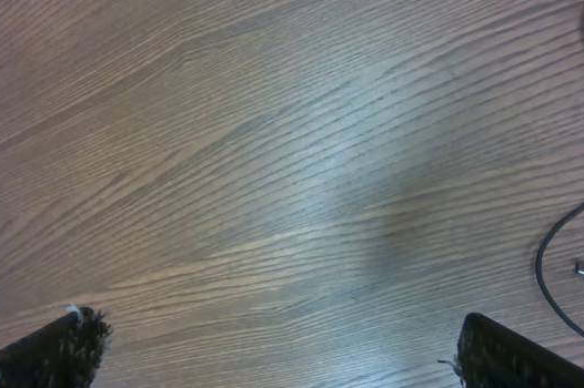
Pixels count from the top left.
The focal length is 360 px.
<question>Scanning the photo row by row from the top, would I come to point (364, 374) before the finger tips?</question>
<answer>No.</answer>
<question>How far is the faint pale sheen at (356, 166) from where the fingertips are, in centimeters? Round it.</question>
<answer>About 27 cm straight-line.</answer>
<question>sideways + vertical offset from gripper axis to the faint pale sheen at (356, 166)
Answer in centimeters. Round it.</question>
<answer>Shift 7 cm to the right and 4 cm down.</answer>
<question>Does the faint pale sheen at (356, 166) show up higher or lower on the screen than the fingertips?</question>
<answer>In the image, the faint pale sheen at (356, 166) appears higher than the fingertips.</answer>
